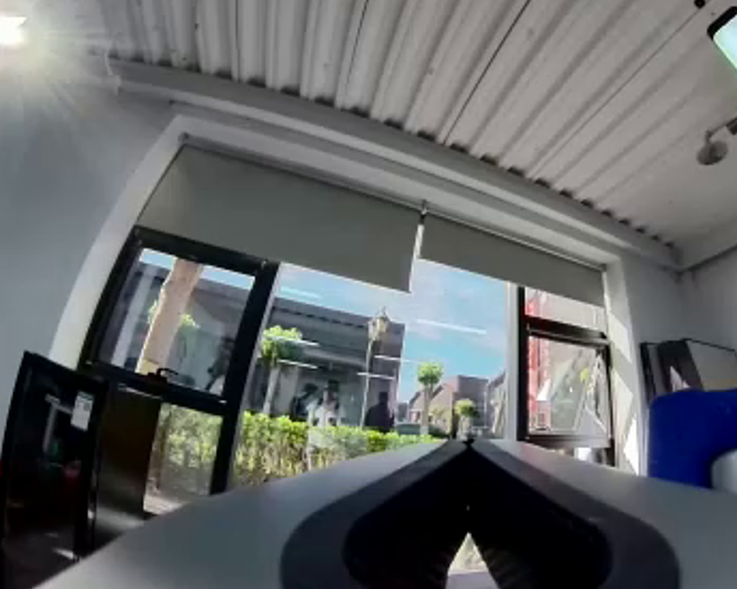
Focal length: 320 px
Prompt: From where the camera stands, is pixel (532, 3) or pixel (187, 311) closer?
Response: Pixel (532, 3)

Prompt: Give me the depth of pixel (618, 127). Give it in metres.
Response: ~1.53 m

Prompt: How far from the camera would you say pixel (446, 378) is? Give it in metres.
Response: ~2.05 m

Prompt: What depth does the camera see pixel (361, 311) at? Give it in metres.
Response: ~2.09 m

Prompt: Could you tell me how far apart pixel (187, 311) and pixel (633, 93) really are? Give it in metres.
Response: ~2.95 m

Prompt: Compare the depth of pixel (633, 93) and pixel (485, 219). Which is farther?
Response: Pixel (485, 219)

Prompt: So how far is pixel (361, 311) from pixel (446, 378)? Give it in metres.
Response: ~0.71 m

